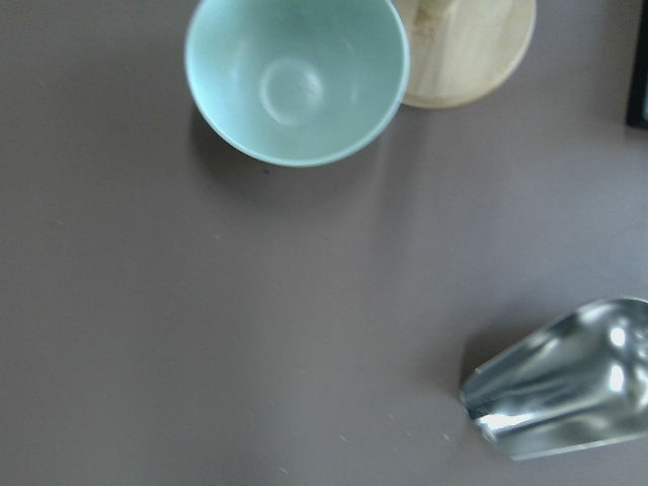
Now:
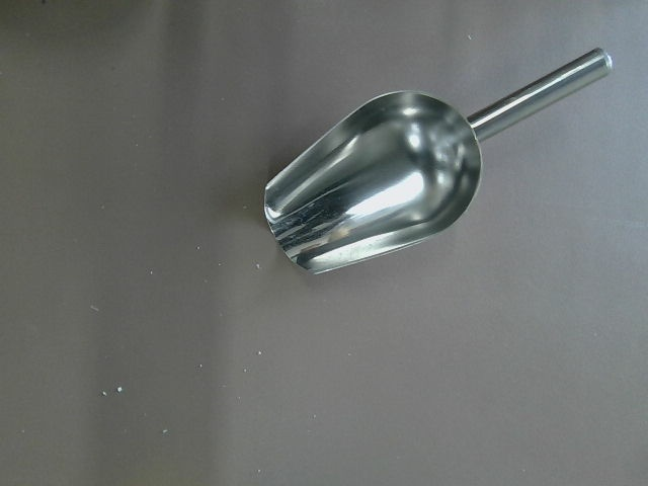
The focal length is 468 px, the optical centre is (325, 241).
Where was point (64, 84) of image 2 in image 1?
[279, 250]
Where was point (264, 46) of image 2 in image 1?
[469, 227]
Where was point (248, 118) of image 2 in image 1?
[448, 295]
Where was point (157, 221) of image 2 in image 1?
[353, 387]
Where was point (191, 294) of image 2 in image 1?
[379, 461]
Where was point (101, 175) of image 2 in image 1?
[305, 340]
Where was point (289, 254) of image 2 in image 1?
[484, 435]
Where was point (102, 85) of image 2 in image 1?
[315, 254]
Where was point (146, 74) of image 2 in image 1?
[356, 246]
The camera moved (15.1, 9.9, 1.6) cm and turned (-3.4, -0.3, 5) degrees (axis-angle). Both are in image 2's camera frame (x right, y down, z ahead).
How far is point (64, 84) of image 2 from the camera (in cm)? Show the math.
In image 1: (279, 250)
Lens distortion: small
Without the rotation = (279, 250) rotated by (3.4, 0.3, -5) degrees = (281, 226)
Shift in x = 281 - 64 = 217 px
Pixels from centre = 281 - 325 = -44 px
Depth = (focal length · move right - pixels from centre · move ahead) / shift = (468 · 15.1 - (-44) · 1.6) / 217 = (7066.8 - (-70.4)) / 217 = 7137.2 / 217 = 32.9 cm
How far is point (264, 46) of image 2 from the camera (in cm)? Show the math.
In image 1: (469, 227)
Lens distortion: small
Without the rotation = (469, 227) rotated by (3.4, 0.3, -5) degrees = (469, 186)
Shift in x = 469 - 264 = 205 px
Pixels from centre = 469 - 325 = 144 px
Depth = (focal length · move right - pixels from centre · move ahead) / shift = (468 · 15.1 - 144 · 1.6) / 205 = (7066.8 - 230.4) / 205 = 6836.4 / 205 = 33.3 cm
